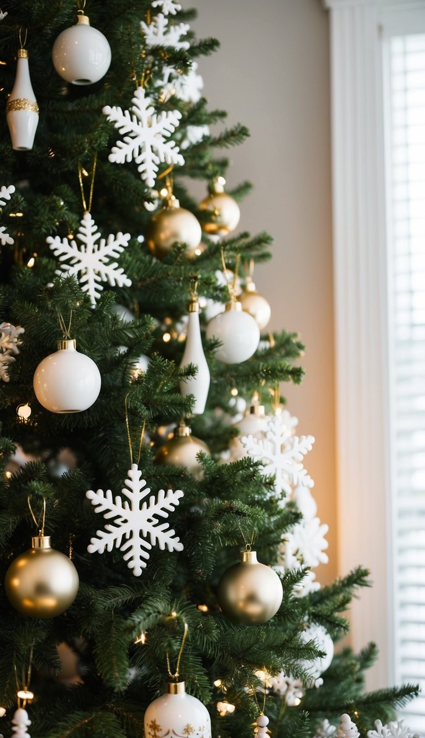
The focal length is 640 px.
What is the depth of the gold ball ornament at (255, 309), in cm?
137.9
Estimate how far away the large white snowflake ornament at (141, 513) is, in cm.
87.7
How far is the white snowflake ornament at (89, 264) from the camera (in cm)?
102.5
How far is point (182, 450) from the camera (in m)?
1.086
